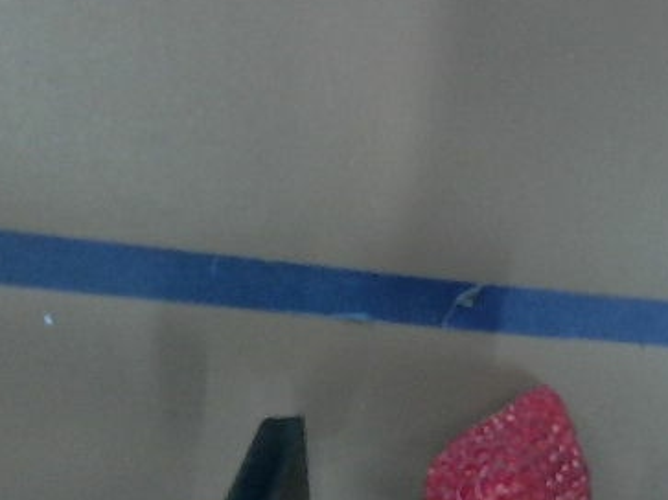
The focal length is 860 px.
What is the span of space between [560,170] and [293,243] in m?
0.050

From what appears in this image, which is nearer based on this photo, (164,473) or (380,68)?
(380,68)

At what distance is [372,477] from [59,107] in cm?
8.9

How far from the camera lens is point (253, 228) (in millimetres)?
152

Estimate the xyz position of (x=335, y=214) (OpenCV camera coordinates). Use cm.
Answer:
(0.0, -0.6, 15.3)

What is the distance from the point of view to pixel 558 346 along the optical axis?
0.545 feet

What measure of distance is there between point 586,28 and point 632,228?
1.55 inches

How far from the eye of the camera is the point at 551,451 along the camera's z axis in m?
0.153

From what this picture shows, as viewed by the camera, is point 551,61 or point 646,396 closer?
point 551,61

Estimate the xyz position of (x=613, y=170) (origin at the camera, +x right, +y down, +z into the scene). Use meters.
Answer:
(0.052, -0.015, 0.155)

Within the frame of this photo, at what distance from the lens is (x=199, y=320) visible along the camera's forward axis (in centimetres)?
15.7

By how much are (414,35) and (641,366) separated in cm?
8.1

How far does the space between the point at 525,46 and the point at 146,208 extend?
70mm

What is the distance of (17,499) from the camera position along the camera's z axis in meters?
0.165

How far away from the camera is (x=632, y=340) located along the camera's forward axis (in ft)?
0.549

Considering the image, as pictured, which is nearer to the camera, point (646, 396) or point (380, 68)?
point (380, 68)

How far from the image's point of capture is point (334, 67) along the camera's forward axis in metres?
0.145

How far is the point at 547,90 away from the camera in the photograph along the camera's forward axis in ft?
0.489

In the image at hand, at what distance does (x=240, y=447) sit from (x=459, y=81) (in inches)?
3.12

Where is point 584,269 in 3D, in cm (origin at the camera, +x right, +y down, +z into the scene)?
(4.8, 0.4, 16.1)

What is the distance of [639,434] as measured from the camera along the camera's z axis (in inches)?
6.89
